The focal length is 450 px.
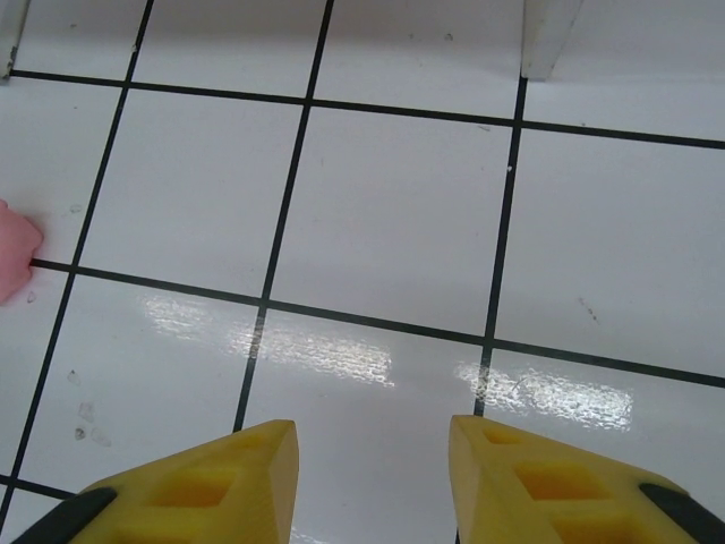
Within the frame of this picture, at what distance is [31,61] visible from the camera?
244mm

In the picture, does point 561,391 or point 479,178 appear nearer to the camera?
point 561,391

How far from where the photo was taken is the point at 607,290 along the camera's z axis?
186 millimetres

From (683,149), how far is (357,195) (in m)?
0.144

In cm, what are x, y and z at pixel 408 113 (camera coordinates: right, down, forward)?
(2.2, -7.7, 21.1)

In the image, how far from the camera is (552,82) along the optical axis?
8.06 inches

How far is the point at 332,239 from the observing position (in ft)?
0.672

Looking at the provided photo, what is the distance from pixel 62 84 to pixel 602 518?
0.297 m

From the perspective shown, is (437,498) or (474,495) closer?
(474,495)

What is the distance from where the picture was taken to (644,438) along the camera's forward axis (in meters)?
0.175

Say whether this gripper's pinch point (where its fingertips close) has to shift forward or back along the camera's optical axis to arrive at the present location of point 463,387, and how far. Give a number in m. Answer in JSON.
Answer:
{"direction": "forward", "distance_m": 0.093}

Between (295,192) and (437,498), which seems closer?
(437,498)

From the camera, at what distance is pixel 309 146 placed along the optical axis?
214mm

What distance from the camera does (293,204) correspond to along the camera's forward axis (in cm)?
21.0

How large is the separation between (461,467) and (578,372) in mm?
124

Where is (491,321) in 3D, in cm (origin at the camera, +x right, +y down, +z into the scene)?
(5.5, 1.9, 19.0)

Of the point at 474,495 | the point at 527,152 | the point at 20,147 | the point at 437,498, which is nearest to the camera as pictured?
the point at 474,495

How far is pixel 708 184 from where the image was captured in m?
0.189

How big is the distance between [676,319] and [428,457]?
116 mm

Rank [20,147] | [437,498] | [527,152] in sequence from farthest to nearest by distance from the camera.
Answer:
[20,147] > [527,152] > [437,498]

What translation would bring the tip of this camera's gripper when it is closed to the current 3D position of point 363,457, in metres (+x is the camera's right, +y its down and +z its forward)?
(-0.002, 0.041, 0.093)

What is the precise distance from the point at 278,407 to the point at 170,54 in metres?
0.189

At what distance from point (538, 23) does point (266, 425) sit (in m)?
0.180

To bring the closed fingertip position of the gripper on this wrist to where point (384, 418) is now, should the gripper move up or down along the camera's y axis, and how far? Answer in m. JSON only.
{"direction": "down", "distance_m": 0.025}

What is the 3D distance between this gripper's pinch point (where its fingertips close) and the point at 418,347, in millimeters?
101

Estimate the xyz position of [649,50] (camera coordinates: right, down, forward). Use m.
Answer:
(0.131, -0.103, 0.202)

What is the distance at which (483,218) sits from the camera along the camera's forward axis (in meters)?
0.198
